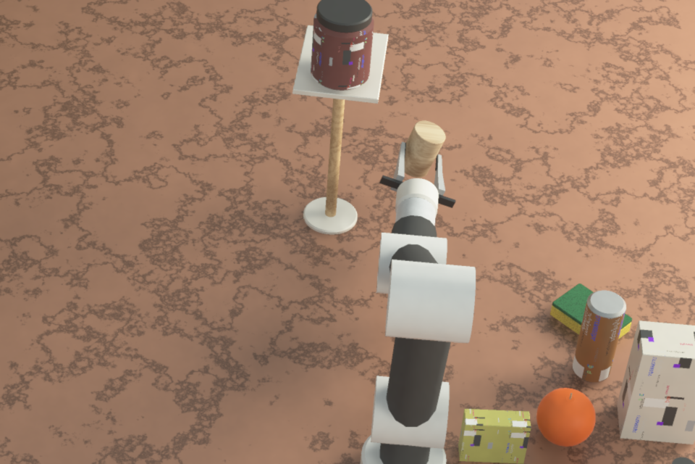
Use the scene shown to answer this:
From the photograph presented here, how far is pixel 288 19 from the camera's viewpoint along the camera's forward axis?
281.0 cm

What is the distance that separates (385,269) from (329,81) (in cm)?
26.8

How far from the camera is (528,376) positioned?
7.175 feet

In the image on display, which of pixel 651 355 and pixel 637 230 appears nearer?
pixel 651 355

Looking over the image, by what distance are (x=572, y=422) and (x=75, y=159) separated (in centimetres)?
91.4

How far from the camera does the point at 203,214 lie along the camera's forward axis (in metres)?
2.400

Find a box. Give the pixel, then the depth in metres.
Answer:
(659, 385), 2.040 metres

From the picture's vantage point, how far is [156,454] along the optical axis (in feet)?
6.695

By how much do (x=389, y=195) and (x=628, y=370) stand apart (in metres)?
0.538

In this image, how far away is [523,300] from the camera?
2301 millimetres

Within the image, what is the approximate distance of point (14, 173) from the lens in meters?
2.443

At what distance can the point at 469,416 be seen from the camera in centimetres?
202.7

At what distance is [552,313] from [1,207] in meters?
0.841

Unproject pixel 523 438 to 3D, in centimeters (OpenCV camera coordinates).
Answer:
(22.8, 26.7, 203.4)

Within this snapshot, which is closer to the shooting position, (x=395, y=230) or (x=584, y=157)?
(x=395, y=230)

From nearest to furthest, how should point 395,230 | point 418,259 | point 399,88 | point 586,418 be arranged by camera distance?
1. point 418,259
2. point 586,418
3. point 395,230
4. point 399,88

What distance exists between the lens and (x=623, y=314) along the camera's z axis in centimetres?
210.8

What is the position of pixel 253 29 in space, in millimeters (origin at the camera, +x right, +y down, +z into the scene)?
(-166, -357, 2779)

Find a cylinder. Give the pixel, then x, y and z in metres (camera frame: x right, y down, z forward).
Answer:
(423,148), at (0.113, -0.124, 2.342)
